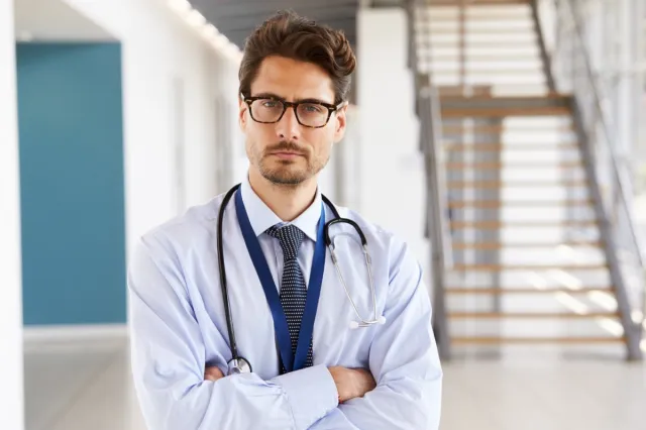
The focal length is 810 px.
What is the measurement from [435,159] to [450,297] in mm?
3870

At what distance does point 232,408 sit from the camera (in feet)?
5.88

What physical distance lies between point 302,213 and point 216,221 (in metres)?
0.21

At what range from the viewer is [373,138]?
11836 mm

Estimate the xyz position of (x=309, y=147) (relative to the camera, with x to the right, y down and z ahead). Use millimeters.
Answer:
(-31, -151, 1832)

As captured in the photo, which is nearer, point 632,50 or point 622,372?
point 622,372

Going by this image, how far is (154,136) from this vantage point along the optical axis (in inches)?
348

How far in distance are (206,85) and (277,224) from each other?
441 inches

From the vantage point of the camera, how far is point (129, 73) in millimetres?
7766

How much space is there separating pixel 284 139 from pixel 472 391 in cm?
441

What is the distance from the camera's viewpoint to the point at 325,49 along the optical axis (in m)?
1.85

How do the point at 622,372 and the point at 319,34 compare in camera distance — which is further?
the point at 622,372

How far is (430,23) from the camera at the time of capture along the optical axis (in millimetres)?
13164

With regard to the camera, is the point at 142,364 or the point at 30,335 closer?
the point at 142,364

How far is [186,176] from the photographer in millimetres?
10883

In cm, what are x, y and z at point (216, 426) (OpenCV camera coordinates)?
(-23, 47, 179)

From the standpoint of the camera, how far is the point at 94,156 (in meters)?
7.50

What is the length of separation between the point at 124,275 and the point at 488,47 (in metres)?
6.68

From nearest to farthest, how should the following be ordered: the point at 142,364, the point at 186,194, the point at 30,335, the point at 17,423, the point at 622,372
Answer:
1. the point at 142,364
2. the point at 17,423
3. the point at 622,372
4. the point at 30,335
5. the point at 186,194

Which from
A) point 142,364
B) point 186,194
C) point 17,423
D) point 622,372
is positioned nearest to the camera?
point 142,364

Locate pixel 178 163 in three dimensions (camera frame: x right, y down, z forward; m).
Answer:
(-1.86, -0.67, 10.44)

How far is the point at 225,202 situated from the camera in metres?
1.99

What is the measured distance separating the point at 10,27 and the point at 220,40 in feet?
28.4
